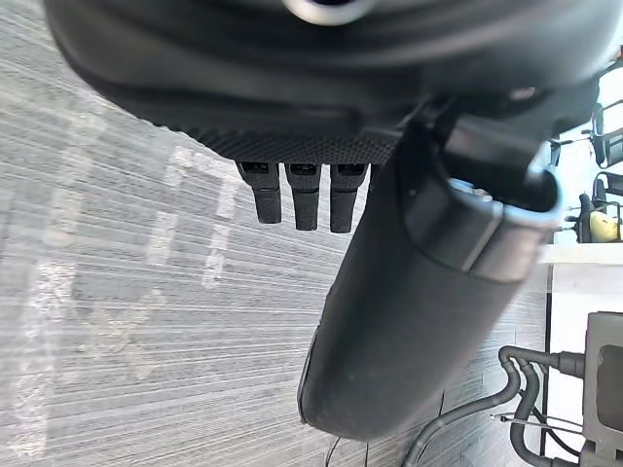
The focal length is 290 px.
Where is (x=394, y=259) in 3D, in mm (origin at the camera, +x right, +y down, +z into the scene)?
(11, 2, 47)

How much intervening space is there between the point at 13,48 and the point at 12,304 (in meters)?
0.364

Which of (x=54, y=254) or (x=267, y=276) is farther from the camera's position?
(x=267, y=276)

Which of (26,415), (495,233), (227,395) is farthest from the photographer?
(227,395)

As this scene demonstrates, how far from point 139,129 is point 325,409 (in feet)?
2.008

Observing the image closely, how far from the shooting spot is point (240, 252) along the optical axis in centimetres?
67.8

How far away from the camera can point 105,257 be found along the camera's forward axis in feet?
1.653

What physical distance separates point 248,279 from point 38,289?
36.1 centimetres

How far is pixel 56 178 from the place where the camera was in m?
0.453

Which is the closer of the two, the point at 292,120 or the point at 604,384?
the point at 292,120

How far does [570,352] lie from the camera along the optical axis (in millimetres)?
907

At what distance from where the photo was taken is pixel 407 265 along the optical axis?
1.83 inches

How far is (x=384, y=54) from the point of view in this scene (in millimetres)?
41

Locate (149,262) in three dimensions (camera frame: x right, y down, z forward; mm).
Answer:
(-333, 30, 552)

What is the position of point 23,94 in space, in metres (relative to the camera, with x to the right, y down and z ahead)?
(-0.429, -0.215, 0.402)

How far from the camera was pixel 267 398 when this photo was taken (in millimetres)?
723

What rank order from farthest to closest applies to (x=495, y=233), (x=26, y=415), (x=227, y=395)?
(x=227, y=395), (x=26, y=415), (x=495, y=233)

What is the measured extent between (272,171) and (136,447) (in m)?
0.657

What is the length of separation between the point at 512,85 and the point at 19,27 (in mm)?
636

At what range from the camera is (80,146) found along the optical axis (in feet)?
1.529

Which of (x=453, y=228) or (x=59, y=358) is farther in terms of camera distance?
(x=59, y=358)

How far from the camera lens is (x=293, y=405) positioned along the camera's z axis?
77.7 cm

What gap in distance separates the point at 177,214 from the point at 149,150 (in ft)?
0.411
